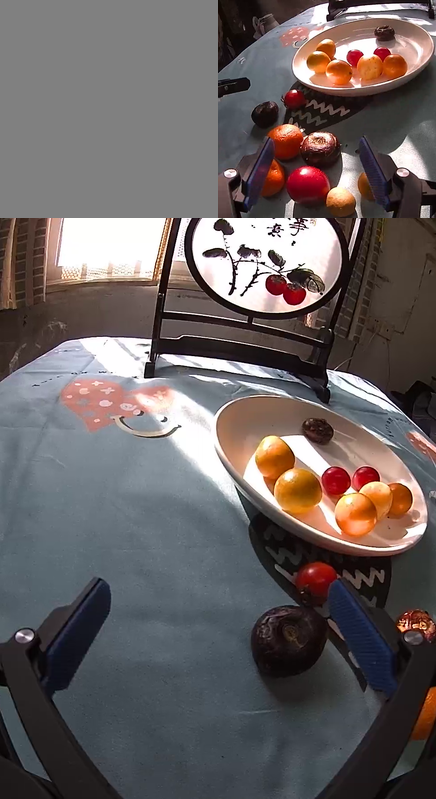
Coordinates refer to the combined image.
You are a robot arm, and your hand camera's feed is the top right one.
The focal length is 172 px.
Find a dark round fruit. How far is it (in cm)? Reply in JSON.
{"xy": [320, 149], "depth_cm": 16.5}
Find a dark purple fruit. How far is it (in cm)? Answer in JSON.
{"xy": [265, 113], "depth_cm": 24.2}
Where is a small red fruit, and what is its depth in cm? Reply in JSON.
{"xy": [294, 98], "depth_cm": 25.0}
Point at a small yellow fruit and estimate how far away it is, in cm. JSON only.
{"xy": [341, 202], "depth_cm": 11.8}
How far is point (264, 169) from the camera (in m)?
0.097
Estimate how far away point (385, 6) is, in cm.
52.4
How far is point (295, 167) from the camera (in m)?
0.182
